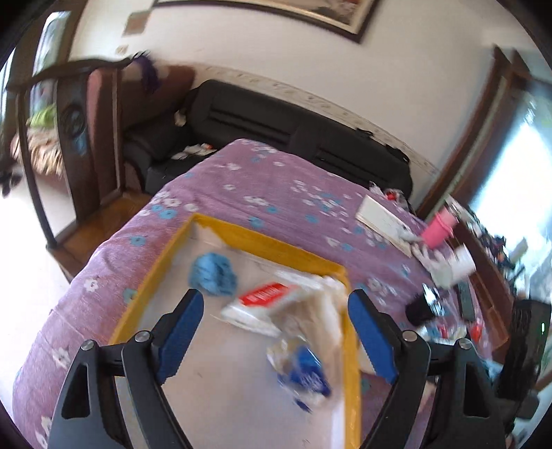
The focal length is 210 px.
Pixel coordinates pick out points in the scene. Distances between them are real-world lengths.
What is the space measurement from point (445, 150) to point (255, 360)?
7.287ft

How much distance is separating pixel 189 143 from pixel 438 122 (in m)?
2.064

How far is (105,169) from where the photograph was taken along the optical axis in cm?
66.3

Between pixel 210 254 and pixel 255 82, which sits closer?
pixel 210 254

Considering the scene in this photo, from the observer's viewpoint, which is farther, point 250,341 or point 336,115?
point 336,115

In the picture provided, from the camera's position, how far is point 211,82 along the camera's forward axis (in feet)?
4.277

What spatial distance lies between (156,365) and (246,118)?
155.3cm

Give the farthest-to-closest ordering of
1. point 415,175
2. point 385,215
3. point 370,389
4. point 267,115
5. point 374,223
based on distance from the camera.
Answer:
point 415,175 → point 267,115 → point 385,215 → point 374,223 → point 370,389

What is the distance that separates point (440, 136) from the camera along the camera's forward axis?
1398mm

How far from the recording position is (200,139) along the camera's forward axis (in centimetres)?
135.8

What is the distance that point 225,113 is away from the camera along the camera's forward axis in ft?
4.455

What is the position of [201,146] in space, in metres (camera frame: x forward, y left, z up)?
(1.347, 0.508, 0.537)

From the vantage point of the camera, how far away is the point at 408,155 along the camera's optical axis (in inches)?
61.77

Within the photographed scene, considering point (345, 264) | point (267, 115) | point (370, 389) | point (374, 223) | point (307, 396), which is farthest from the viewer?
point (267, 115)

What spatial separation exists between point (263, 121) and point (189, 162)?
1.977 ft

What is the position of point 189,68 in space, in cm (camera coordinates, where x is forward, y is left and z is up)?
(127.4, 68.7, 125.5)

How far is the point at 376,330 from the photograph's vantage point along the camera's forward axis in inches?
2.95

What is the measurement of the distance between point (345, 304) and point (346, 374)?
0.298ft

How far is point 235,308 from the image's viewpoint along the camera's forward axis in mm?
196

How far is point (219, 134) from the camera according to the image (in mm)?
1349

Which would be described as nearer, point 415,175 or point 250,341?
point 250,341

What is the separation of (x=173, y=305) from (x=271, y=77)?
5.609 ft

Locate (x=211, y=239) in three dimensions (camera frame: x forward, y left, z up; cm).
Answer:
(28.9, 9.0, -2.1)
